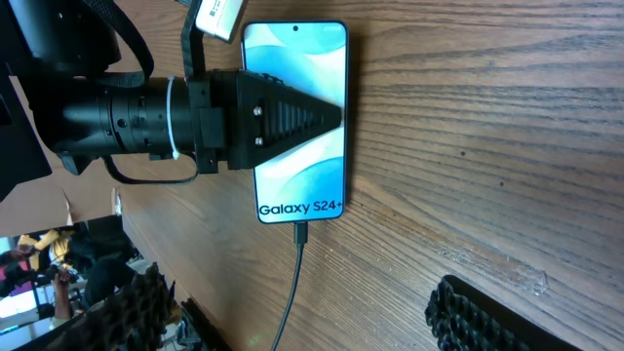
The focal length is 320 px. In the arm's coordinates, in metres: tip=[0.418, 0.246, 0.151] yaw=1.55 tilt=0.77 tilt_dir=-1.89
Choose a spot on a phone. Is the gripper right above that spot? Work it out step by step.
Phone: pixel (293, 50)
Where the gripper would land: (473, 190)
Offset right in the picture ≈ -0.117 m
Offset up in the picture ≈ 0.093 m
Picture right, in the arm's axes = (cos(yaw), sin(yaw)) = (cos(1.55), sin(1.55)) = (0.021, 1.000)
Picture up, in the arm's axes = (-sin(yaw), cos(yaw)) = (-1.000, 0.021)
Move = offset right × picture right + offset up × picture up = -0.117 × (0.021, 1.000) + 0.093 × (-1.000, 0.021) = (-0.095, -0.115) m
New position = tip + move = (0.418, 0.246) + (-0.095, -0.115) = (0.323, 0.131) m
Length of the move = √((-0.095)² + (-0.115)²) = 0.149 m
Lined up (within 0.02 m)? 0.149 ≥ 0.02, so no
